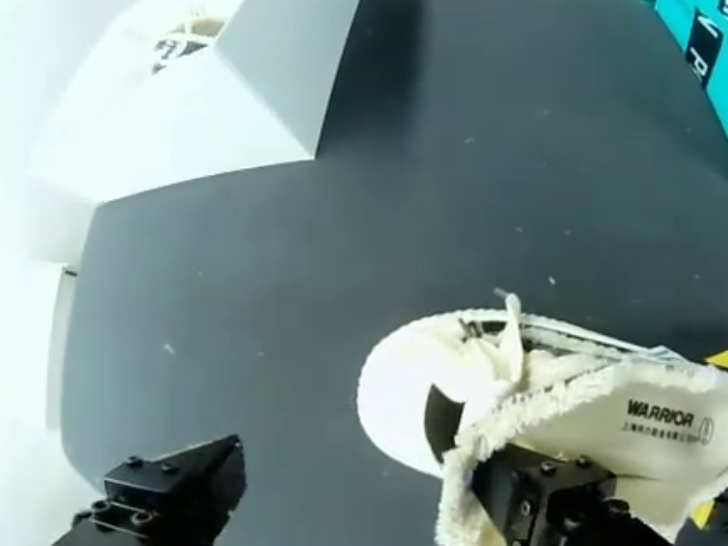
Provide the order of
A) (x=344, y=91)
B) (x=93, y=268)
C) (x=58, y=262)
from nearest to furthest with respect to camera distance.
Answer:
(x=344, y=91)
(x=93, y=268)
(x=58, y=262)

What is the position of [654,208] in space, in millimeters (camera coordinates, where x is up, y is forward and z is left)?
(56, 195, -212)

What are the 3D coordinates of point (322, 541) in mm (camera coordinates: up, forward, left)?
(-192, 203, 29)

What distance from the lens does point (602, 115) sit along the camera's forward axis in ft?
0.738

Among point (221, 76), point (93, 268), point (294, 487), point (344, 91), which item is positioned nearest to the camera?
point (221, 76)

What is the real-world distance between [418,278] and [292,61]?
193mm

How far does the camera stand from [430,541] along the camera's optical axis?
0.599 feet

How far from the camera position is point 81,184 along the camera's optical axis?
33.7cm

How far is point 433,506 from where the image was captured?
0.190 meters

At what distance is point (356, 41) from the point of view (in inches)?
12.80

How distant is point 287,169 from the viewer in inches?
11.74

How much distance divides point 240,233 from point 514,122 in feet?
0.805

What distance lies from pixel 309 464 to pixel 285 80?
11.09 inches

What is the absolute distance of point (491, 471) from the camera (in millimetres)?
82

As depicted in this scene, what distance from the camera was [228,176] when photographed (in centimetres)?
32.2

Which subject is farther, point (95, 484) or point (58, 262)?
point (58, 262)

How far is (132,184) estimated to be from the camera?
0.347 metres

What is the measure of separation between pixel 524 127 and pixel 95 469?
579 millimetres

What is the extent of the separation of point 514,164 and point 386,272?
0.409ft

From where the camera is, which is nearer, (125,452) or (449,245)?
(449,245)

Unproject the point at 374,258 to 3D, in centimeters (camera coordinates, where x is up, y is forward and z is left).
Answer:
(1.0, 25.0, -0.8)

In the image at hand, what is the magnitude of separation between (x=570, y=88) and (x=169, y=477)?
1.156ft

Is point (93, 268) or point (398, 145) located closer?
point (398, 145)
